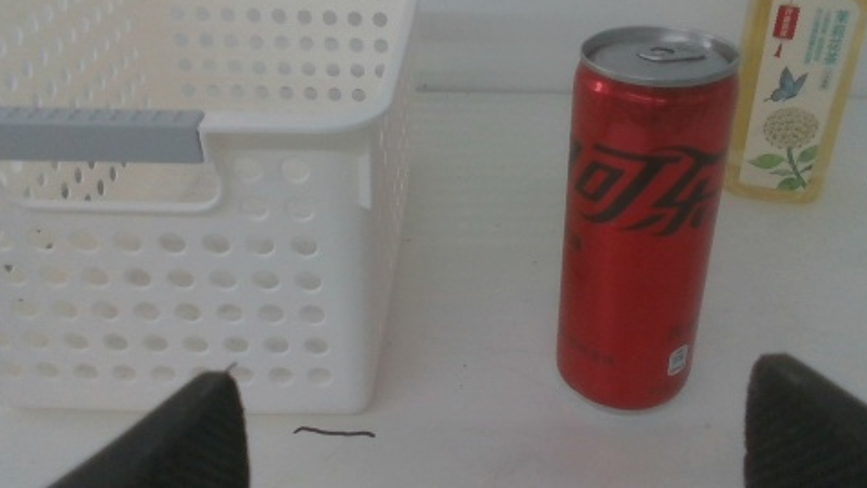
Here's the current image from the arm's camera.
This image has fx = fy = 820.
If crop_x is updated from the tea bottle at (811,58)'s center x to the dustbin's center x, does the crop move toward the right or left?
=> left
After turning this image a quarter turn counterclockwise, is the tea bottle at (811,58) above or below the dustbin?
=> above
Suppose someone insists the dustbin is not farther from the camera than the tea bottle at (811,58). Are they wrong or right?
=> right
Someone says the tea bottle at (811,58) is nearer to the camera than the dustbin. Are they right?
=> no
